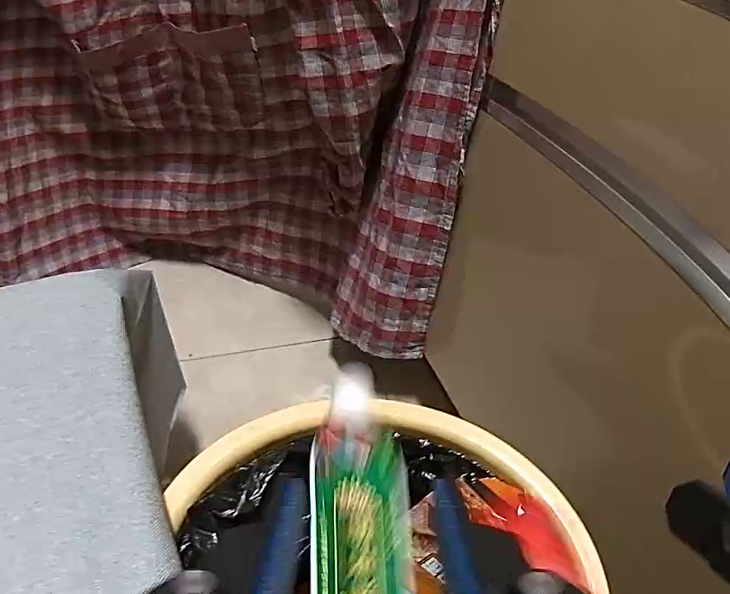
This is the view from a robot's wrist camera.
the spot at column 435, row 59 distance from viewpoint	19.2 inches
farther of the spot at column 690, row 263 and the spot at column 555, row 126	the spot at column 555, row 126
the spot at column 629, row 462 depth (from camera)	13.7 inches
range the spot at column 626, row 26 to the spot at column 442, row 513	14.6 inches
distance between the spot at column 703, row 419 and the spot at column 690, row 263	4.2 inches
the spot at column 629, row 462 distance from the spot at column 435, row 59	16.7 inches
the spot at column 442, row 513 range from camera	3.8 inches
